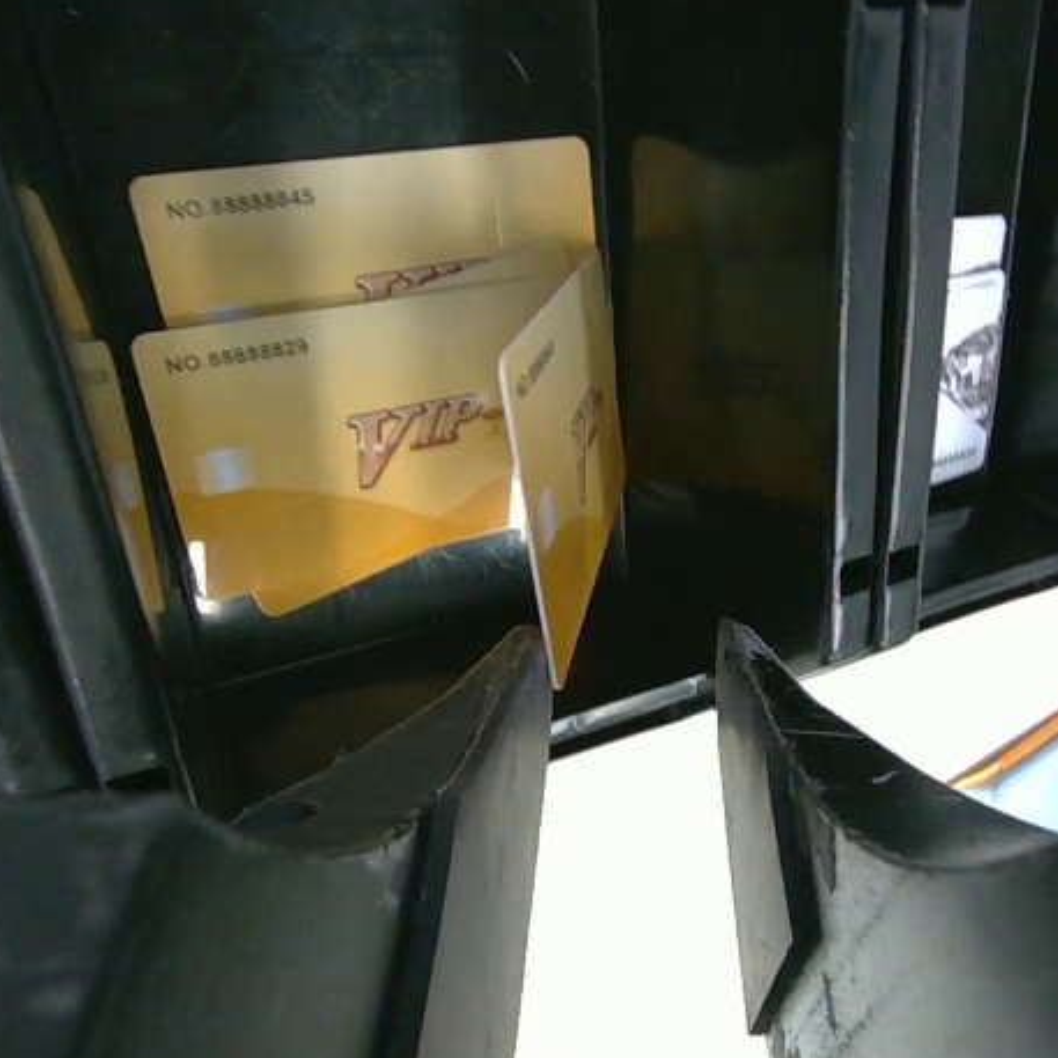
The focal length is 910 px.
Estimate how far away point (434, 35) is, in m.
0.164
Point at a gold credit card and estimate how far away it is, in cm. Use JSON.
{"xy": [302, 234], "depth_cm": 16.5}
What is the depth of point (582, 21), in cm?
17.5
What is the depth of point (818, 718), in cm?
10.2
